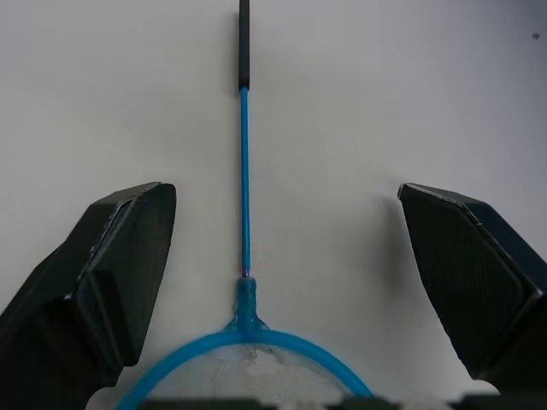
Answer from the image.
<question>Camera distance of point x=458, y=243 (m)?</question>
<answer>0.072 metres</answer>
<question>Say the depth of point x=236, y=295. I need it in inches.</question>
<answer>3.7 inches</answer>
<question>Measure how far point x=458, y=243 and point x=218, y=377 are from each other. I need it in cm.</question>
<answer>6.4 centimetres</answer>
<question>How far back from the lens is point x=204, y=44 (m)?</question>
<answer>0.115 metres</answer>
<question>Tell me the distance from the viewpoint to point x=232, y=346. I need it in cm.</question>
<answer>8.6 centimetres</answer>
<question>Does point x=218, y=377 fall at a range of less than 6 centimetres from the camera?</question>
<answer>No</answer>
